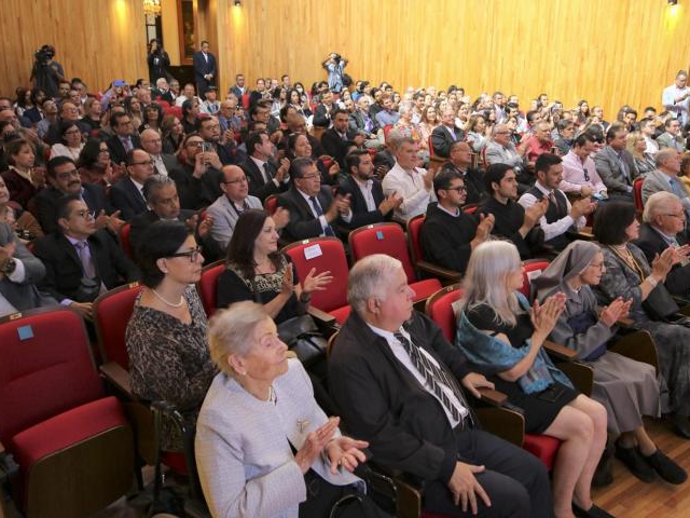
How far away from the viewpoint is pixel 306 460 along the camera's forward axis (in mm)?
1633

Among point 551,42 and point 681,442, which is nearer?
point 681,442

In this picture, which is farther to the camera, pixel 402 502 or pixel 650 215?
pixel 650 215

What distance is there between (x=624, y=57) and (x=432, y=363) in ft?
38.2

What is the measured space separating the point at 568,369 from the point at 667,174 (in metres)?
2.86

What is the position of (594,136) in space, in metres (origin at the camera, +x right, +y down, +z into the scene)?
(2.22, -1.09, 5.40)

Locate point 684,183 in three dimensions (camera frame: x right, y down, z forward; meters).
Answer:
(2.73, -0.60, 4.89)

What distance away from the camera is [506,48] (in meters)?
13.6

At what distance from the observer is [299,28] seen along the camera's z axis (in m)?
15.8

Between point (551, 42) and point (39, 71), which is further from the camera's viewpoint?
point (551, 42)

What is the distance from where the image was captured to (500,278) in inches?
93.9

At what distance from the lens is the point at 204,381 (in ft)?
6.62

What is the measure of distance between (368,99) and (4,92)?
654 centimetres

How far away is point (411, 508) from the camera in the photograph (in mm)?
1849

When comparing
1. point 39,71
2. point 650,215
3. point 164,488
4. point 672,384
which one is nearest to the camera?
point 164,488

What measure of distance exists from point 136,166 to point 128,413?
2478mm

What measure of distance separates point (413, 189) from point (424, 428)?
3.05m

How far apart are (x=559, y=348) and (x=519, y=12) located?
1245cm

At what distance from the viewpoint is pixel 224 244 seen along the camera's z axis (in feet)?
12.4

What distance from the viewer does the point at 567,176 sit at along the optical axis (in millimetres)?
5474

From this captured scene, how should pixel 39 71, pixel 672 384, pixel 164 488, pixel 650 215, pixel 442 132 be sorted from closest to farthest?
pixel 164 488, pixel 672 384, pixel 650 215, pixel 442 132, pixel 39 71

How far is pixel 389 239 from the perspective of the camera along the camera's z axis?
3540mm

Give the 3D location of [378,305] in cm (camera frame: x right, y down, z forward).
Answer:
(11, 16, 201)
